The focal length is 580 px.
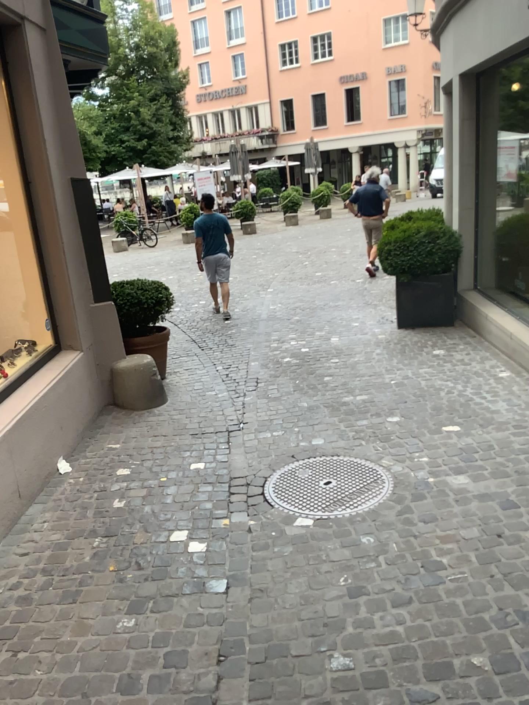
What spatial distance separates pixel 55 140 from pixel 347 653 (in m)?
3.84

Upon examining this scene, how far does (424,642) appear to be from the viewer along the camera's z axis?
81.8 inches

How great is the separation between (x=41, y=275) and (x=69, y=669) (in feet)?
10.1

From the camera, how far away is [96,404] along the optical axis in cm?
477

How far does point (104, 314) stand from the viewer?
190 inches

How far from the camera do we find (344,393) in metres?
4.68

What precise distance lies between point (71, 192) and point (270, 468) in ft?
8.39

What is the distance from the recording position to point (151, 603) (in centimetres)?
246

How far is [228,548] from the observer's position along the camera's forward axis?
9.24 ft

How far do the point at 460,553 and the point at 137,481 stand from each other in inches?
75.1

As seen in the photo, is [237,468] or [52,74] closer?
[237,468]

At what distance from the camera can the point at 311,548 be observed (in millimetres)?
2746

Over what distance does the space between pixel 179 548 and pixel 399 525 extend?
3.52 ft

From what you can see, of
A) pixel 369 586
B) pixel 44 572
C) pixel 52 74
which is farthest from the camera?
pixel 52 74

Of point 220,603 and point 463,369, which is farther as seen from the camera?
point 463,369

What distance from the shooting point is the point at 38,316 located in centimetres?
450

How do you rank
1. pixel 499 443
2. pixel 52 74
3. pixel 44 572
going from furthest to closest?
pixel 52 74
pixel 499 443
pixel 44 572

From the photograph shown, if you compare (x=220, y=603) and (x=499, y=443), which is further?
(x=499, y=443)

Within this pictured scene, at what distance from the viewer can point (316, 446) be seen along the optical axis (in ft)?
12.6

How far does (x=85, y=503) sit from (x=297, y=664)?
1700 millimetres

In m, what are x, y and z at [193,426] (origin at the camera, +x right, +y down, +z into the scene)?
(-0.53, 0.62, 4.39)

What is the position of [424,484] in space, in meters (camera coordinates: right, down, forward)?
(0.88, 0.76, 3.17)

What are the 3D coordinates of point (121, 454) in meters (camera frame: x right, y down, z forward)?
(-0.96, 0.74, 3.94)
